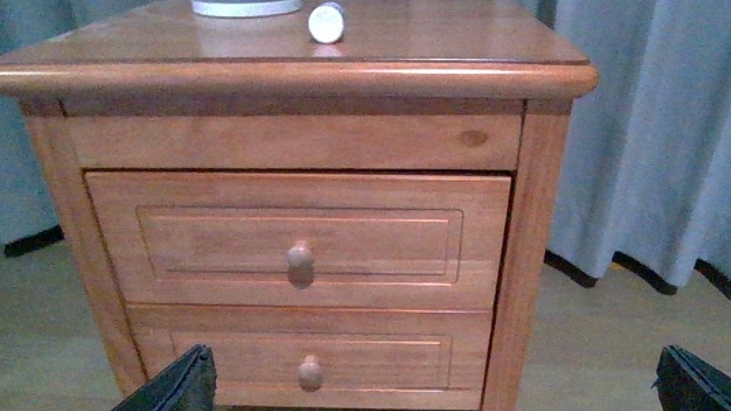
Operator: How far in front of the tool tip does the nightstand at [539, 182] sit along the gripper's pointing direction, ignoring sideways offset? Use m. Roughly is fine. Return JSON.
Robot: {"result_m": 0.36}
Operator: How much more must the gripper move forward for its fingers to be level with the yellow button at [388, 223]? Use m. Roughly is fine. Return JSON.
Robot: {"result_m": null}
